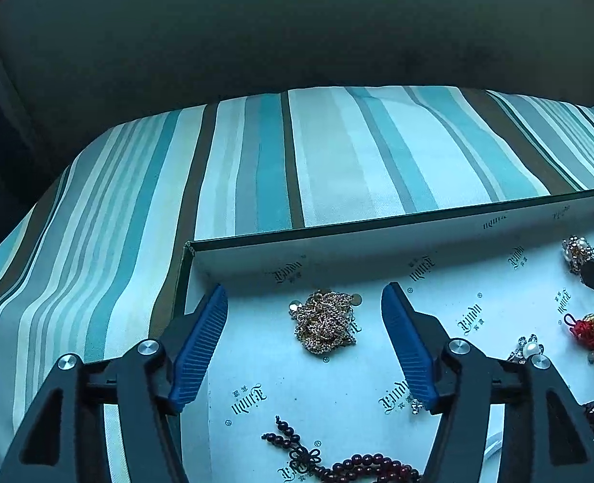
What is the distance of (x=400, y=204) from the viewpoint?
189 millimetres

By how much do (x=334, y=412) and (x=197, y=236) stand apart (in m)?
0.149

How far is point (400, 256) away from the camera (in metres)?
0.161

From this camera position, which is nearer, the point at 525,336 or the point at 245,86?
the point at 525,336

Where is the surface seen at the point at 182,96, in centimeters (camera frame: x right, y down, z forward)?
(-22.7, -28.0, 49.9)

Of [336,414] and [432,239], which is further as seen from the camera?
[432,239]

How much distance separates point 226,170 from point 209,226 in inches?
2.39

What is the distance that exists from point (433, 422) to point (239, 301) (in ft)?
0.400

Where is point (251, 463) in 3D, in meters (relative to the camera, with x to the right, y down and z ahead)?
(-0.022, 0.108, 0.113)

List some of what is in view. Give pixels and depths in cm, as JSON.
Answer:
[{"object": "tray", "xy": [402, 236], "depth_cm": 14.9}]

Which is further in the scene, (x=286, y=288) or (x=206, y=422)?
(x=286, y=288)

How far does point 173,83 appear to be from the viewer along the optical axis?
1.552 ft

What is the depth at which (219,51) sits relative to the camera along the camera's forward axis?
436mm

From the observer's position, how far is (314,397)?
13.0 cm

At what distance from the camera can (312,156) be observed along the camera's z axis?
229 mm

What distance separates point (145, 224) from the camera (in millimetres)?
222

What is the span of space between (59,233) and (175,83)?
0.381 m

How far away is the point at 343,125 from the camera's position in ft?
0.810
